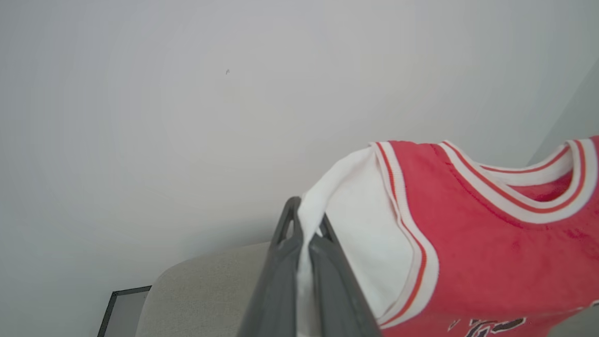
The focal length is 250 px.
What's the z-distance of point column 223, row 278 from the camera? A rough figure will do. Around 0.51 m
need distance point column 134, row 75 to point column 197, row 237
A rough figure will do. Around 0.43 m
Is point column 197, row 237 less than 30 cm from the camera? No
